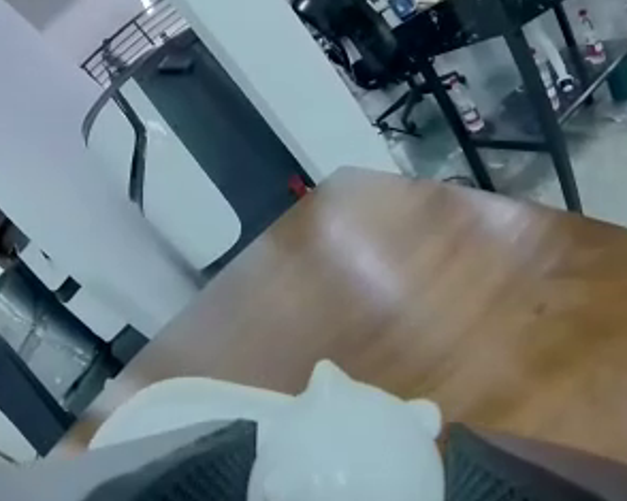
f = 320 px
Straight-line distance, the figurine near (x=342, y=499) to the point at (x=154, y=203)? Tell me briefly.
About 1.40 meters apart.

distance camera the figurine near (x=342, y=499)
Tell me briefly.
Depth: 0.07 meters.

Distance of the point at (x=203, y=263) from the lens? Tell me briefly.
1.40 meters or so.

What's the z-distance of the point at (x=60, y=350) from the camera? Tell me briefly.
Estimated at 1.74 meters.

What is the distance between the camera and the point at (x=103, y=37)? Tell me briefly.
Estimated at 4.58 meters.

